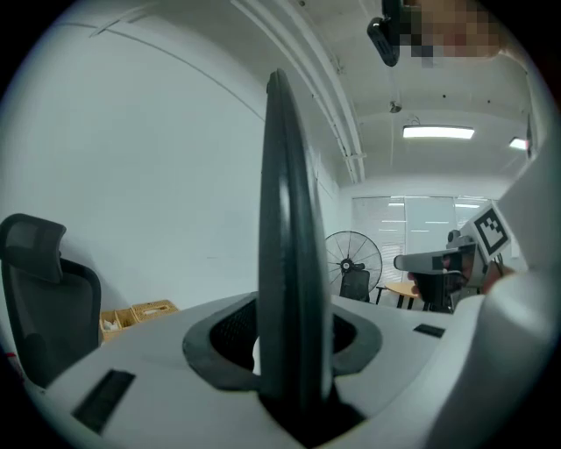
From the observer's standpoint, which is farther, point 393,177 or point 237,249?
point 393,177

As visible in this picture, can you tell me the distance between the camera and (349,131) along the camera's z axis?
1540 millimetres

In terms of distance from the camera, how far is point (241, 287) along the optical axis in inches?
31.27

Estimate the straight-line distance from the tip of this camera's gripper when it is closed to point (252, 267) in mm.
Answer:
827

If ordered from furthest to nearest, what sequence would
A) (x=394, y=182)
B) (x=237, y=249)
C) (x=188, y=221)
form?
(x=394, y=182) → (x=237, y=249) → (x=188, y=221)

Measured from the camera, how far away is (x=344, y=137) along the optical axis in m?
1.555

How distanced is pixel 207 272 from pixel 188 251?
151 mm

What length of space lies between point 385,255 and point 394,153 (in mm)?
2365

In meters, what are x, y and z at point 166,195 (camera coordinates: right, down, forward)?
(-0.491, -0.130, 0.458)

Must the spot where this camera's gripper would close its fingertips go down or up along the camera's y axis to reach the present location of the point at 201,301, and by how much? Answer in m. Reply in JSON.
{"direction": "down", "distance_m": 0.346}

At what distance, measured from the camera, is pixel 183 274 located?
519mm

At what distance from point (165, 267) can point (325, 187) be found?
2.211 metres

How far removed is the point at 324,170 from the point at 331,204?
649 millimetres

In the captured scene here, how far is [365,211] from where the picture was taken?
2.602m

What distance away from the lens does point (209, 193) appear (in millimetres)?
628

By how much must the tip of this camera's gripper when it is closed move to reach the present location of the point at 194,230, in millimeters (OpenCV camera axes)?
(-421, -30, 459)

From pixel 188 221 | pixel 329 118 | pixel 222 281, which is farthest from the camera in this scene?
pixel 329 118

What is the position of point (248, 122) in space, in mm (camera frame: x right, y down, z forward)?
(-229, -741, 797)

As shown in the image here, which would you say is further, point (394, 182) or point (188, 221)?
point (394, 182)

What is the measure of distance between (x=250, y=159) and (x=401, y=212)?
3.072 metres

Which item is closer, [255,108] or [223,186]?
[223,186]

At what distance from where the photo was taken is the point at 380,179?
246.7 cm

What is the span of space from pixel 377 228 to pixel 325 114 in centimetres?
236.6

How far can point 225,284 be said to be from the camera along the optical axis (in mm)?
703

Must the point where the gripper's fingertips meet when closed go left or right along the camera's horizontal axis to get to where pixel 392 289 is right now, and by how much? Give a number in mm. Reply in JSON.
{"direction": "right", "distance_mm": 1553}

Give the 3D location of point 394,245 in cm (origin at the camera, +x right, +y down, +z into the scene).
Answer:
(232.9, 42.6, 221.0)

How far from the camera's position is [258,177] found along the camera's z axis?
35.50 inches
